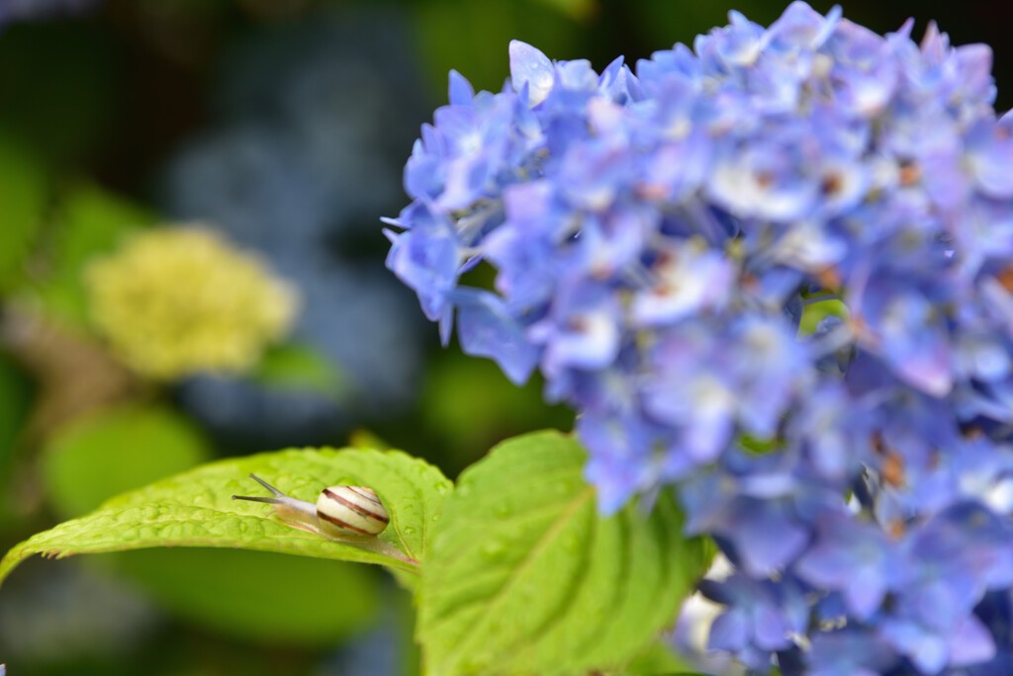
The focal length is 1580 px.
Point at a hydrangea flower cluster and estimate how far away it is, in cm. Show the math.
Position in the image: (186, 302)
Endpoints: (87, 291), (294, 317)
Size in pixels = sqrt((294 - 87)^2 + (317 - 291)^2) = 209 px
Actual size: about 6.5 cm
Distance from the camera = focal length * actual size / size in pixels = 1580 * 6.5 / 209 = 49.1 cm
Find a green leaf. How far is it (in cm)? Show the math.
Position in the image: (117, 455)
Endpoints: (44, 478), (196, 428)
Size in pixels = sqrt((196 - 44)^2 + (478 - 428)^2) = 160 px
Actual size: about 5.0 cm
Distance from the camera = focal length * actual size / size in pixels = 1580 * 5.0 / 160 = 49.4 cm
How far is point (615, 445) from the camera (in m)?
0.260
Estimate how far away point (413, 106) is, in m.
0.577
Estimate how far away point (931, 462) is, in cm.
26.3
